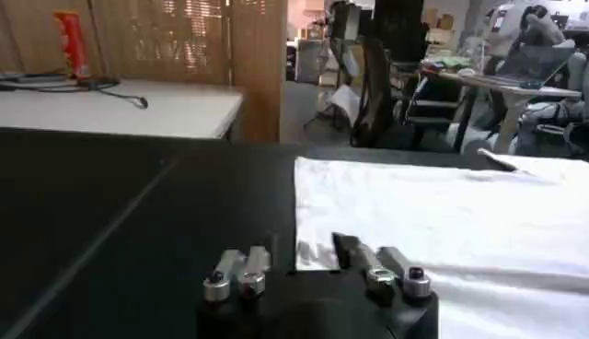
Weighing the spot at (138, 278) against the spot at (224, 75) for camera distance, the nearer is the spot at (138, 278).
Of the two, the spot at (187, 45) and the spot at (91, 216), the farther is the spot at (187, 45).
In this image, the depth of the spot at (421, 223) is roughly 35.1 centimeters.
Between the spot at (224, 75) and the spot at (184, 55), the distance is 17.3 centimeters.
